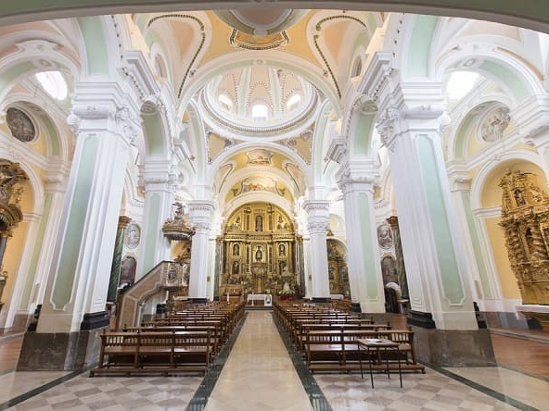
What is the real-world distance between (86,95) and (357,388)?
641cm

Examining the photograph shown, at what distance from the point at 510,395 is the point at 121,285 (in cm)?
1672

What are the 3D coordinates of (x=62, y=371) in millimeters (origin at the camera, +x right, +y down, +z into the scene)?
(-3102, 2432, 3870)

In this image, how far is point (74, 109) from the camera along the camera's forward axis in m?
4.84

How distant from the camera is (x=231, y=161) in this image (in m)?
17.3

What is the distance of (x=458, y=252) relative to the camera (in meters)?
4.76

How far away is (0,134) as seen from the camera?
7.70 meters

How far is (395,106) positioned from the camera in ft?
18.3

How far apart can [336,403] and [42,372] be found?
13.5ft

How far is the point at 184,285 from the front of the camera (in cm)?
756

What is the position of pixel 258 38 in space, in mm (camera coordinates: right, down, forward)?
(-554, -5489, 9007)

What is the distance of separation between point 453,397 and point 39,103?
1182 centimetres

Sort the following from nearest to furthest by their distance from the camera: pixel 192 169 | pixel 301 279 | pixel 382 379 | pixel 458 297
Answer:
pixel 382 379, pixel 458 297, pixel 192 169, pixel 301 279

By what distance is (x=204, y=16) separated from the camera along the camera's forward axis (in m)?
7.97

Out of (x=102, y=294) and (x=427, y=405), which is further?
(x=102, y=294)

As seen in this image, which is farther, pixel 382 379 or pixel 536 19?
pixel 382 379

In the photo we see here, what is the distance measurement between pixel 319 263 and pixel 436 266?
361 inches

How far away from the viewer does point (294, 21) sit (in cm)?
578

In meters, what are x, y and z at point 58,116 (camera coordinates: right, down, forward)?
(-7.24, -3.00, 8.88)

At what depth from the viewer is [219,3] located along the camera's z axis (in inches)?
89.0

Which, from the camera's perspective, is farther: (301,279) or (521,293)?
(301,279)

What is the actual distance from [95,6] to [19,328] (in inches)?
405

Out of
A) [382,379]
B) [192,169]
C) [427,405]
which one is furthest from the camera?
[192,169]
